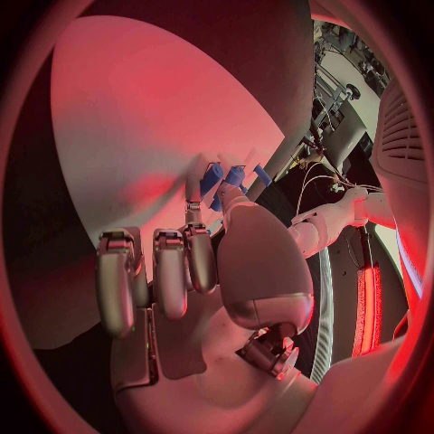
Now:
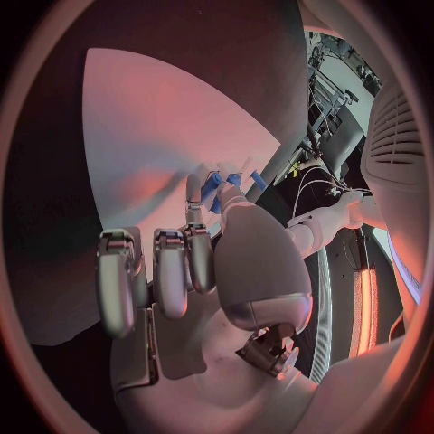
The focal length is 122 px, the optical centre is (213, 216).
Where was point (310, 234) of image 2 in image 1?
[315, 232]
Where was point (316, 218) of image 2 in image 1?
[321, 215]
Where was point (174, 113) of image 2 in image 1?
[164, 90]
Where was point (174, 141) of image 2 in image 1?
[167, 125]
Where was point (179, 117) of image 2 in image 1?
[171, 96]
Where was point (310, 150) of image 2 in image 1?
[313, 145]
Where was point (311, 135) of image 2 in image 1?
[314, 129]
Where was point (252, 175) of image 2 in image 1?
[256, 169]
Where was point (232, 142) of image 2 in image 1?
[235, 130]
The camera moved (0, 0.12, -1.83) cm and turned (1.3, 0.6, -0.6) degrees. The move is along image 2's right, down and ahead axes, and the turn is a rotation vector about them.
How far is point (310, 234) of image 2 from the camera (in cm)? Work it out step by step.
Same point in image 1: (315, 232)
Lens distortion: too large to triangulate
Estimated depth ≈ 29.7 cm
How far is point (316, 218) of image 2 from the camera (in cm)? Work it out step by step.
Same point in image 1: (321, 215)
Lens distortion: too large to triangulate
Estimated depth ≈ 31.2 cm
